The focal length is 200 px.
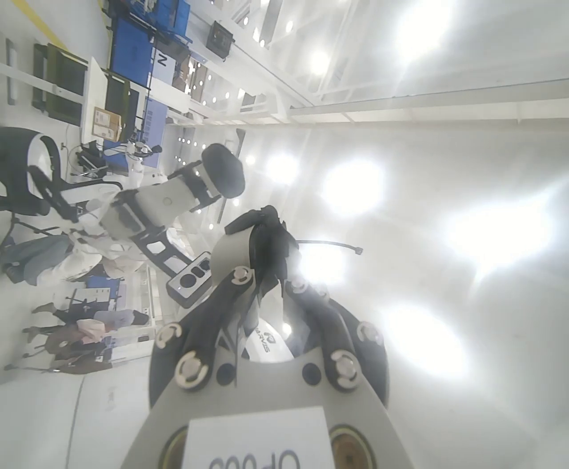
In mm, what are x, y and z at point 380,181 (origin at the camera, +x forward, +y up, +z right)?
(2388, 616, 1291)

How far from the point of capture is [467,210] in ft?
5.711

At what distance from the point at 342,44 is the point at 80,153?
415.7 centimetres

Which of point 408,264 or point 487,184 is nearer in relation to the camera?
point 487,184

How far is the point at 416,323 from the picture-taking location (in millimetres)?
1856

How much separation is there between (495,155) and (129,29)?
5434 millimetres

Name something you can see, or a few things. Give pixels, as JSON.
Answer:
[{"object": "tie", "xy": [329, 243]}]

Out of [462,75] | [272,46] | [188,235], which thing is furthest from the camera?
[188,235]

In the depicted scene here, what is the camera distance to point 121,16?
323.7 cm

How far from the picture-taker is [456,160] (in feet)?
6.258

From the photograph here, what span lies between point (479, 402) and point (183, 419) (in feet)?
8.409

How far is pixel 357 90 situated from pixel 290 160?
4.706 ft

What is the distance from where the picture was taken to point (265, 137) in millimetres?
4654

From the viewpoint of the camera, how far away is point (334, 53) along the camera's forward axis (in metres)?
3.073

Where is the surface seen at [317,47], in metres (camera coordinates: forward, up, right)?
(3.409, 3.196, 0.756)

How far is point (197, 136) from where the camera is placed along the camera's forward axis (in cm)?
708.7

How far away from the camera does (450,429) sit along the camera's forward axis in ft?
5.537
